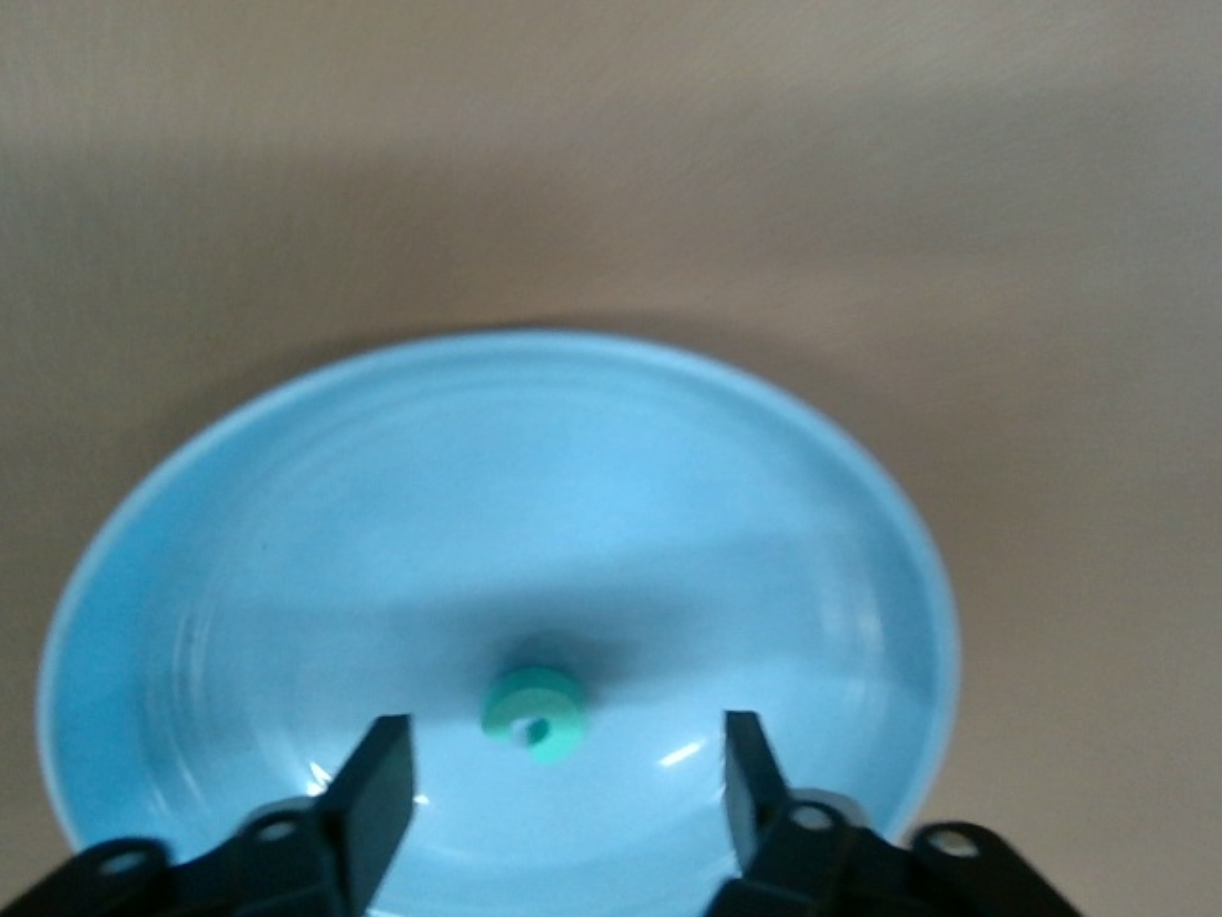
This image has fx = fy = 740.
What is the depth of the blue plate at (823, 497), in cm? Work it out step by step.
Physical size ~ 19.6 cm
Edges: (52, 623), (955, 623)
Apparent size = 955 - 52 = 903 px
Distance = focal length * physical size / apparent size = 740 * 19.6 / 903 = 16.1 cm
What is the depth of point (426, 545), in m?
0.17
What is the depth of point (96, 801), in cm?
16.0
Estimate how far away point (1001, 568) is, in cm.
19.7
